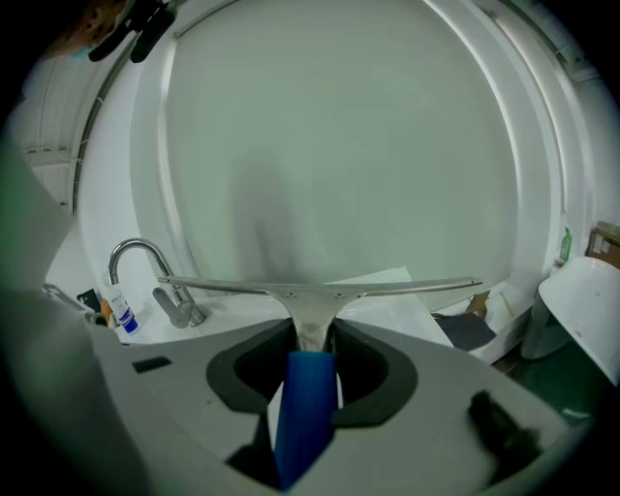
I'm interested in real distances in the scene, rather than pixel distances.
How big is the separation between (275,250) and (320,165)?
0.31m

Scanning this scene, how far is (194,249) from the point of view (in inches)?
21.69

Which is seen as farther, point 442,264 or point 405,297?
point 442,264

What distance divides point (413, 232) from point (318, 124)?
45.5 cm

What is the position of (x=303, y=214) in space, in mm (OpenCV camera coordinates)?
(-25, -102, 452)

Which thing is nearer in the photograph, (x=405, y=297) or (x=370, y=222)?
(x=405, y=297)

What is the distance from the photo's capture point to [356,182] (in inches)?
15.91

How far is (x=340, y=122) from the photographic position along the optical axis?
1.164 ft

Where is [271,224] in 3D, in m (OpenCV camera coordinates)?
(-0.133, -0.076, 0.474)

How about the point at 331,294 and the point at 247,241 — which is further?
the point at 247,241

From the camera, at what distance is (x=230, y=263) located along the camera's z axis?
54.2 centimetres

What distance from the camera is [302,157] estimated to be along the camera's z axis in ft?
1.31

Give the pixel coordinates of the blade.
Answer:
[407, 286]

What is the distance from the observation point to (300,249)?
487 mm

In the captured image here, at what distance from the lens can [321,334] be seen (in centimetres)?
9.1

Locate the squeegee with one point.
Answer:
(310, 295)

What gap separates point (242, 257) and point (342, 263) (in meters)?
0.37

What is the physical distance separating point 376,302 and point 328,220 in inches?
11.03

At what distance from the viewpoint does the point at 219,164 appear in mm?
433
